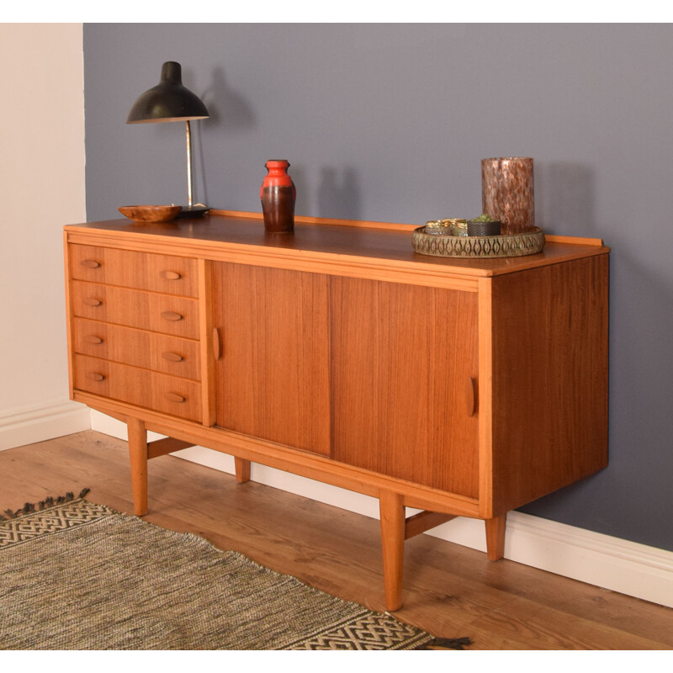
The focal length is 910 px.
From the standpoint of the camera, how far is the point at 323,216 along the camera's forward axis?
2.70m

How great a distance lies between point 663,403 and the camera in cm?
209

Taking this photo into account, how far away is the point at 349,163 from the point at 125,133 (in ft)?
3.50

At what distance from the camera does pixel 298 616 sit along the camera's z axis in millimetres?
2088

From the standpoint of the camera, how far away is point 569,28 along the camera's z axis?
2.11m

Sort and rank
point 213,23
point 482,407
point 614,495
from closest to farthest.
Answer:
1. point 482,407
2. point 614,495
3. point 213,23

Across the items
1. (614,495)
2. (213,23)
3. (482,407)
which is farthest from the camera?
(213,23)

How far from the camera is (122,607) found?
214 centimetres

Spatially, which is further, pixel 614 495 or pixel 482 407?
pixel 614 495

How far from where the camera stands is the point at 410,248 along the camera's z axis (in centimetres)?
213

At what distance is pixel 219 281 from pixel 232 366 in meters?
0.22

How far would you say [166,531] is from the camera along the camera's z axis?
258 centimetres

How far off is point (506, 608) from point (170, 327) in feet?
3.73

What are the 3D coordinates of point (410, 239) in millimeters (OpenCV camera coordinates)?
(188, -248, 2318)

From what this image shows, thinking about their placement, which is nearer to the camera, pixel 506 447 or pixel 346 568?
pixel 506 447

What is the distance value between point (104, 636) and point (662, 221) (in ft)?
5.06

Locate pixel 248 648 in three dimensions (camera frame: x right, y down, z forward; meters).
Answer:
(-0.19, 0.67, 1.97)

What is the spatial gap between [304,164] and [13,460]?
4.93 ft

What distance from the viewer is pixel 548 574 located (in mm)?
2305

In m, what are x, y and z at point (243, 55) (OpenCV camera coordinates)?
(-0.29, -0.87, 2.84)

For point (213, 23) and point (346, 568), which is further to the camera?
point (213, 23)

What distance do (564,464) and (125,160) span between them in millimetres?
1996

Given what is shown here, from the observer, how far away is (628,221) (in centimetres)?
208
